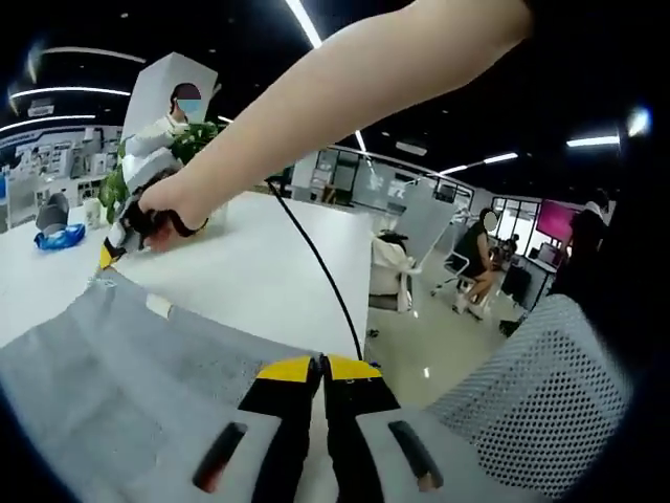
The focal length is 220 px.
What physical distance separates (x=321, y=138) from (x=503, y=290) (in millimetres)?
4799

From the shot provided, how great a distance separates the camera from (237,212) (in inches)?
32.50

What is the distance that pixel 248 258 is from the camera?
452 millimetres

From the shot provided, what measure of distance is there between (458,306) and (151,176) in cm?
277.3

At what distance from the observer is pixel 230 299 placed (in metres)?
0.303

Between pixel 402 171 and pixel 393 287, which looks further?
pixel 402 171

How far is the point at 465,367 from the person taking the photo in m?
1.359

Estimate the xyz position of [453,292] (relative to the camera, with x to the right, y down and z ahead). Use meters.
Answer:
(1.783, 0.525, 2.706)

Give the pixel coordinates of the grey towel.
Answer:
[126, 367]

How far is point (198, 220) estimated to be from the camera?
0.195 metres

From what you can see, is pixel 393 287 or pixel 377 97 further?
pixel 393 287

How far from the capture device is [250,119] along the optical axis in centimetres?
12.8

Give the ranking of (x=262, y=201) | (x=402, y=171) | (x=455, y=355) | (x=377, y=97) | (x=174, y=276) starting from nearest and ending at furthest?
(x=377, y=97) < (x=174, y=276) < (x=262, y=201) < (x=455, y=355) < (x=402, y=171)

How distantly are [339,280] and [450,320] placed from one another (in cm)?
213.1

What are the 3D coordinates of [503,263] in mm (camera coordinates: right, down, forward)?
(4115, 193, 3951)

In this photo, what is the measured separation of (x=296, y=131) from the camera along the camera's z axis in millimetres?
131

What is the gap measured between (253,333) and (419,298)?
8.093ft

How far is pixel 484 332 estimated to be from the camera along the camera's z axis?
1.876 metres
